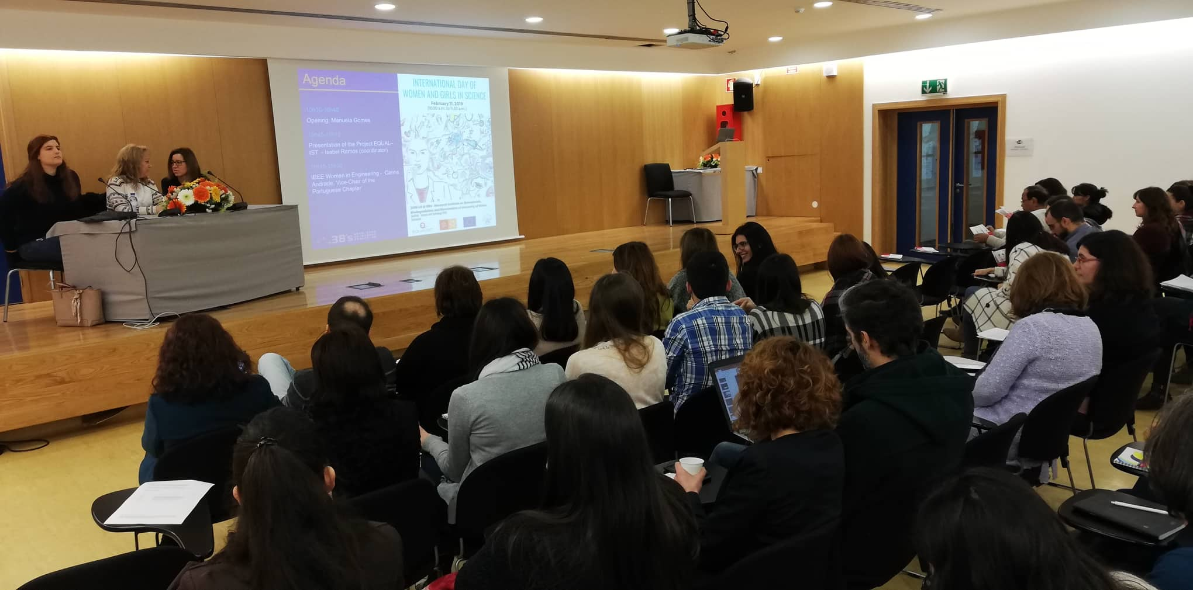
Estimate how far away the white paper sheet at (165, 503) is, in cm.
252.1
